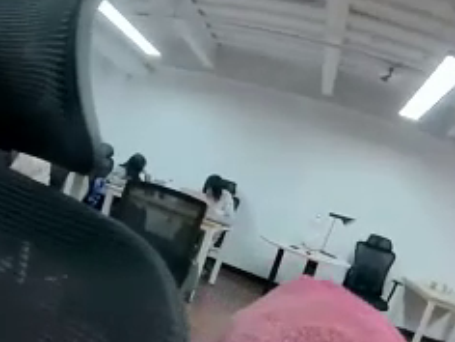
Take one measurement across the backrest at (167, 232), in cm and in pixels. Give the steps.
Real size ≈ 47.7 cm
Edge pixels: (113, 213), (198, 244)
Size in the image = √((198 - 113)² + (244 - 213)²) = 90 px
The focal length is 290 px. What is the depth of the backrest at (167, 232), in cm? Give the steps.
Depth = focal length · real size / size in the image = 290 · 47.7 / 90 = 153.7 cm
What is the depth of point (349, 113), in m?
3.460
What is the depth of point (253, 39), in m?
3.325
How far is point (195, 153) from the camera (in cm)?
391.7
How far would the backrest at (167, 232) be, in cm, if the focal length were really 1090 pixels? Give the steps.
Depth = focal length · real size / size in the image = 1090 · 47.7 / 90 = 577.7 cm
